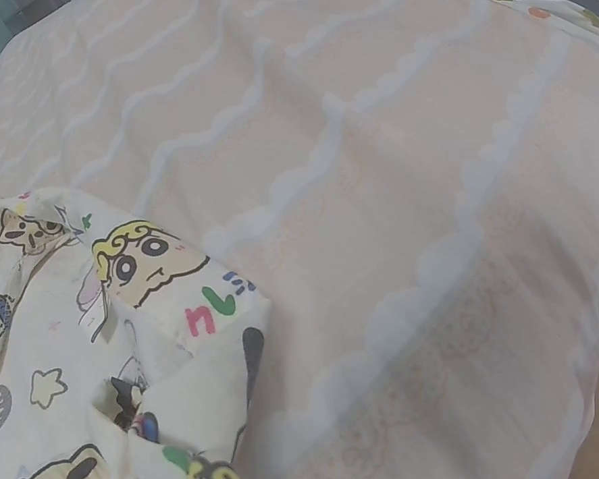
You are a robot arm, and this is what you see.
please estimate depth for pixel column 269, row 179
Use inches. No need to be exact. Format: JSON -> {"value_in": 7}
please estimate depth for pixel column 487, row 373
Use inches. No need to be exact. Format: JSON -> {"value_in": 4}
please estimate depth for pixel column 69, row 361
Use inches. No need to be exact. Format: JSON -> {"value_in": 5}
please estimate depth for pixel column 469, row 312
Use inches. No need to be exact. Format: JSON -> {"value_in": 5}
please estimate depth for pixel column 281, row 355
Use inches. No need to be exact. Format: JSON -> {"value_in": 5}
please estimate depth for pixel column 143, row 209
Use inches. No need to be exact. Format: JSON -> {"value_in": 7}
